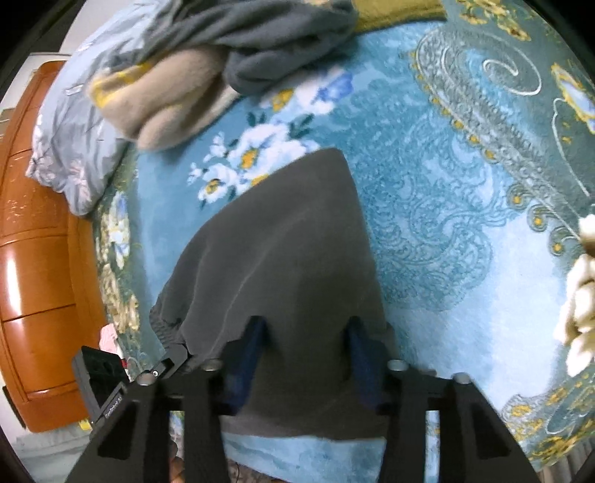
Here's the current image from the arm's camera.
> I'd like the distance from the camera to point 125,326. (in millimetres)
457 mm
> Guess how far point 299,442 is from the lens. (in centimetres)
22.1 cm
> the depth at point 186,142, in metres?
0.269 m
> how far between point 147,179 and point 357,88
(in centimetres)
37.7 cm
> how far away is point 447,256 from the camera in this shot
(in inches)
5.7 in
